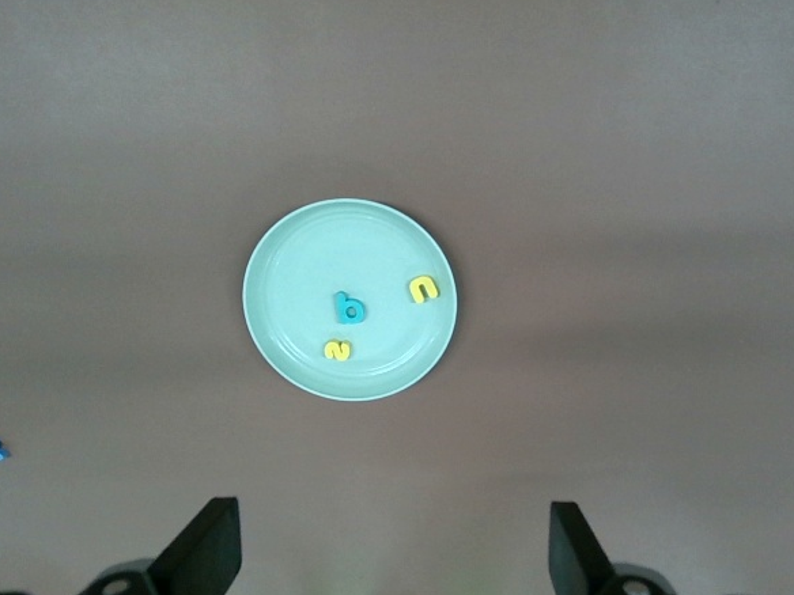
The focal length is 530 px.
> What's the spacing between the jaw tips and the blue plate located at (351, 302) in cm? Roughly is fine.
About 36 centimetres
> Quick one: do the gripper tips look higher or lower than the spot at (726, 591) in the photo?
Higher
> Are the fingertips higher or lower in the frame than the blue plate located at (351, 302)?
Lower
